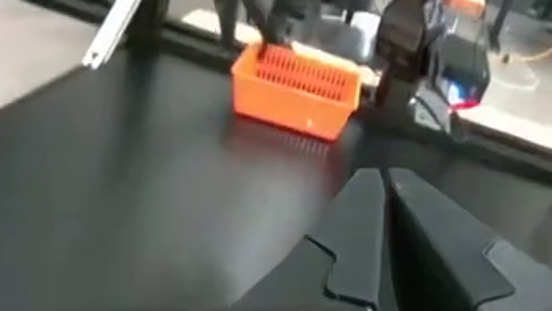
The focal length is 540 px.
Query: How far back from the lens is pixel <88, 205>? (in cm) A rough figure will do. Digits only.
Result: 48
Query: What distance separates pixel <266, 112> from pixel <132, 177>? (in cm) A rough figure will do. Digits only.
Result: 19
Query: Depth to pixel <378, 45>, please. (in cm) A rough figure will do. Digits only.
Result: 68
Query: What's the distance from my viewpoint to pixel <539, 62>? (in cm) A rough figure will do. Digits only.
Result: 363
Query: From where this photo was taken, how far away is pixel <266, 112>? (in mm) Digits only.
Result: 651
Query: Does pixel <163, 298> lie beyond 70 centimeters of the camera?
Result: Nope
